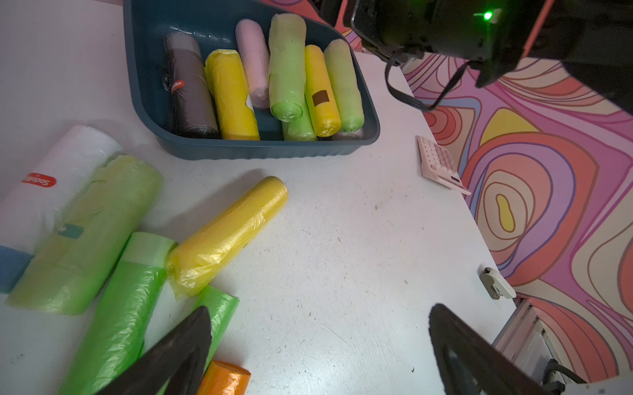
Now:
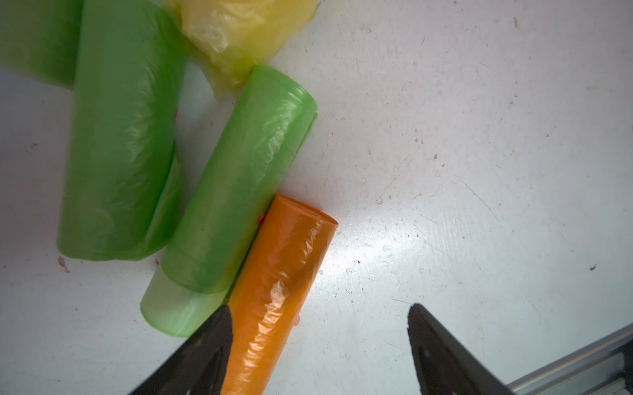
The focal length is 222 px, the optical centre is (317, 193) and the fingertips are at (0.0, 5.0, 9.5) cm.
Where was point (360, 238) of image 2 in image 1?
[267, 382]
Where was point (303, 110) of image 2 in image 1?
[231, 303]
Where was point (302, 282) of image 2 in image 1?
out of view
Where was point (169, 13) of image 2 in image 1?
[166, 269]
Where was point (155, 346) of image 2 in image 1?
out of view
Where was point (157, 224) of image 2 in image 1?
out of view
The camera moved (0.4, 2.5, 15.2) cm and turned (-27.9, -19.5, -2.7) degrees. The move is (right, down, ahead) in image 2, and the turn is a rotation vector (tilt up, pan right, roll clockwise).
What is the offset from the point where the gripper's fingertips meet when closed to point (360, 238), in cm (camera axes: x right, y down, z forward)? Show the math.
Same point in image 1: (267, 382)
Lens distortion: small
Corrected for the turn = (267, 382) rotated by (27.9, 19.5, 2.7) degrees = (343, 240)
Shift in x = 343 - 360 = -17 px
Pixels from centre = 343 - 317 = 26 px
Depth = (focal length * move right - pixels from centre * move ahead) / shift = (222 * 0.4 - 26 * 15.2) / (-17) = (88.8 - 395.2) / (-17) = -306.4 / (-17) = 18.0 cm
Right of the camera ~ 3.5 cm
Down from the camera ~ 3.4 cm
Offset = (right, down, depth) - fingertips = (3.5, 3.4, 18.0) - (0.0, 5.0, 9.5) = (3.5, -1.6, 8.5) cm
Would closing now pinch that exact spot? no
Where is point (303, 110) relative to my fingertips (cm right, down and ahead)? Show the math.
Same point in image 1: (231, 303)
Lens distortion: small, but non-square pixels can throw off triangulation
Depth by eye ~ 11.8 cm
Right of the camera ~ -0.8 cm
Down from the camera ~ -4.2 cm
Offset = (right, down, depth) - fingertips = (-0.8, -4.2, 11.8) - (0.0, 5.0, 9.5) = (-0.8, -9.2, 2.3) cm
Would closing now pinch that exact spot? no
